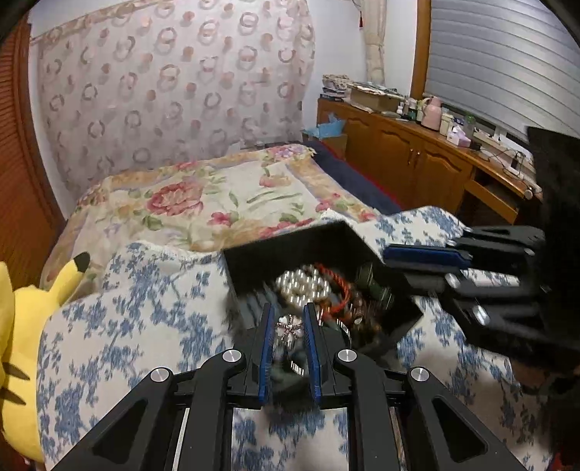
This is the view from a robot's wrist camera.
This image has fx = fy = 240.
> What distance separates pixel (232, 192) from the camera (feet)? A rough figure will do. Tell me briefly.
Estimated at 3 feet.
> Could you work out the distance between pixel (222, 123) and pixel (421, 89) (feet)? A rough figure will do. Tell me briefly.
It comes to 5 feet.
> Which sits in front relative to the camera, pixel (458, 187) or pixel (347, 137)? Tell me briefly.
Pixel (458, 187) is in front.
